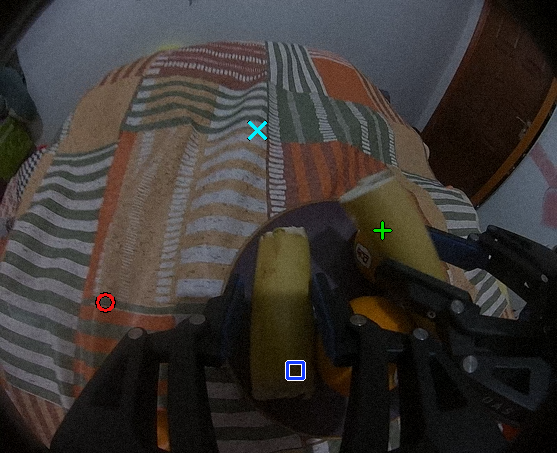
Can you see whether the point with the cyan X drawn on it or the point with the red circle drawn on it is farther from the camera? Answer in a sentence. Of the point with the cyan X drawn on it and the point with the red circle drawn on it, the one sitting further away is the point with the cyan X drawn on it.
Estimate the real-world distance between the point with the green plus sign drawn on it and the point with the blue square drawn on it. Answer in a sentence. The point with the green plus sign drawn on it and the point with the blue square drawn on it sit about 85 mm from each other.
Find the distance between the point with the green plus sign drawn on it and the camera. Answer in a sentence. Seen from the camera, the point with the green plus sign drawn on it lies at a depth of 96 mm.
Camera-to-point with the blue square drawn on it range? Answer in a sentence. In this image, the depth of the point with the blue square drawn on it is roughly 94 mm.
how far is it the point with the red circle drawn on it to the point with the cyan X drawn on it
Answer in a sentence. The Euclidean distance from the point with the red circle drawn on it to the point with the cyan X drawn on it measures 218 mm.
